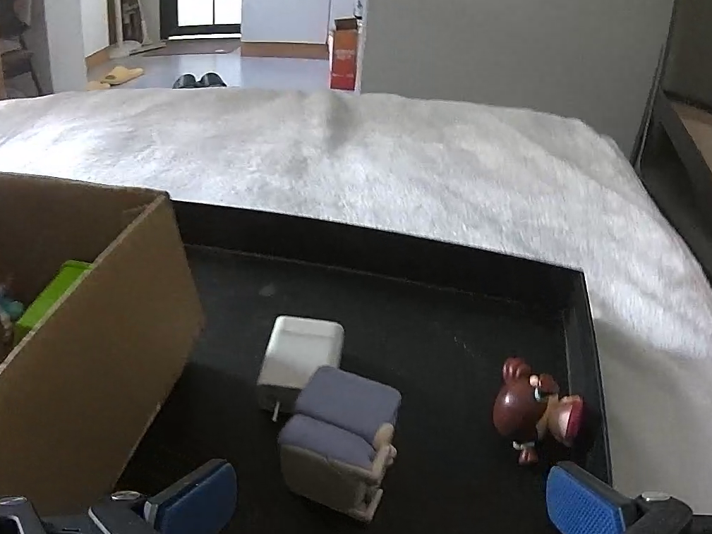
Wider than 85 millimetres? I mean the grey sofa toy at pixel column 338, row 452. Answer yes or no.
No.
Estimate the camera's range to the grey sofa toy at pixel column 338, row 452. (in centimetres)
19.7
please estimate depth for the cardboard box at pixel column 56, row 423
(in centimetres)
15.2
